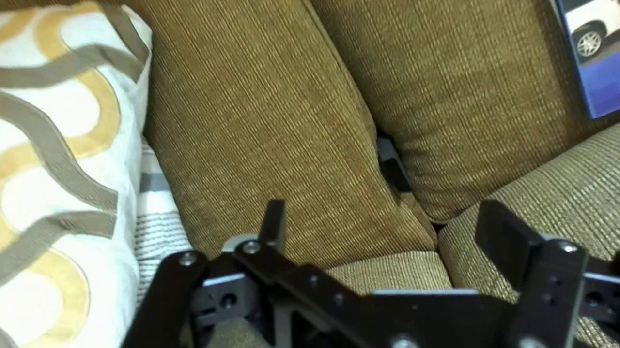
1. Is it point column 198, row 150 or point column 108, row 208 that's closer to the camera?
Point column 108, row 208
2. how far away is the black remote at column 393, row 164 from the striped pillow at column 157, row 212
0.269 meters
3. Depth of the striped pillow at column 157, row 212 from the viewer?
0.406 meters
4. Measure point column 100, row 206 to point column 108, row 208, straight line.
0.006 meters
